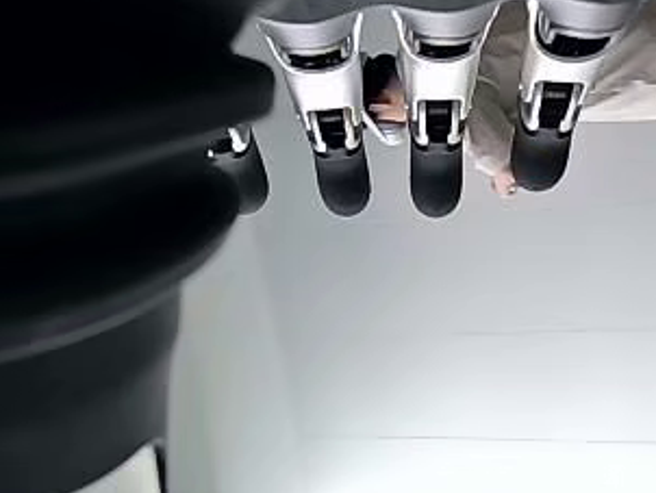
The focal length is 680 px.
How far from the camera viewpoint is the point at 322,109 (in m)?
0.17

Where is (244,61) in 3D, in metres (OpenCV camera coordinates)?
(-0.008, -0.018, 0.069)

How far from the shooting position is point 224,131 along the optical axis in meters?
0.07

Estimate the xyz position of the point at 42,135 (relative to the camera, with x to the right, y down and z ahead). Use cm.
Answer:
(-2.0, -0.8, 5.3)

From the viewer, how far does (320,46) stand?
0.461 feet

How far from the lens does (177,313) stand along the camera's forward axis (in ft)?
0.23

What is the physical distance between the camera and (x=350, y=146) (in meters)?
0.18

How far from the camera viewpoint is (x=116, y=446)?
2.51 inches

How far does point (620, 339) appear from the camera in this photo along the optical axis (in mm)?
2508

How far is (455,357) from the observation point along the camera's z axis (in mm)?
2664

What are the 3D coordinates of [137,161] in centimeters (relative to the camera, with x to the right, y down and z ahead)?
(-1.5, -0.7, 5.9)

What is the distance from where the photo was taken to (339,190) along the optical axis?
19.8cm

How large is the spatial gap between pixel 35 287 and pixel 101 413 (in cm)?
1.3
